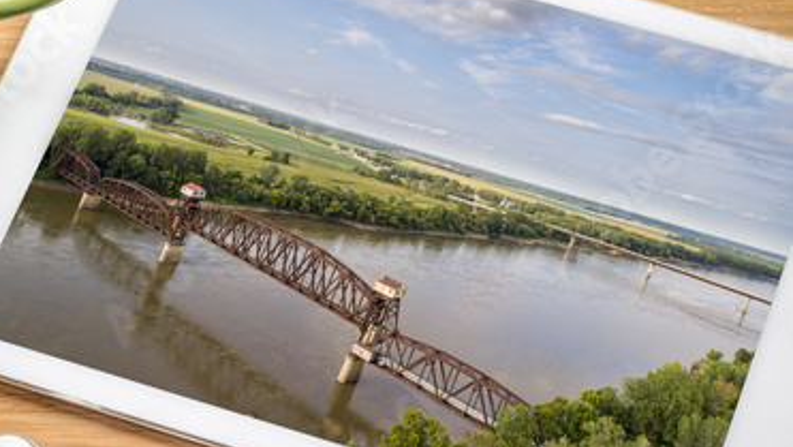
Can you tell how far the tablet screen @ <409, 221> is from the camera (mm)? 307 millimeters.
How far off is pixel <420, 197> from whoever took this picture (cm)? 31.1 centimeters.
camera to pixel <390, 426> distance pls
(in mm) 279 millimeters.
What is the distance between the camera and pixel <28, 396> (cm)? 27.5 centimeters.
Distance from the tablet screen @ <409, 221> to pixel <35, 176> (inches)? 3.9 inches.
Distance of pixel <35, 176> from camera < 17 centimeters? No.
